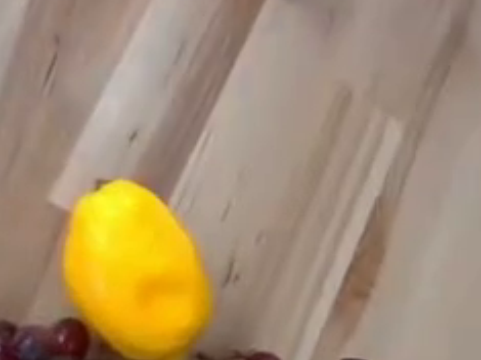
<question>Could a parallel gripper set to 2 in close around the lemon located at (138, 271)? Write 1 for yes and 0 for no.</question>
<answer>0</answer>
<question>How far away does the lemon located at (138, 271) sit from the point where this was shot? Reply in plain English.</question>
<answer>In camera coordinates, the lemon located at (138, 271) has a depth of 0.223 m.</answer>
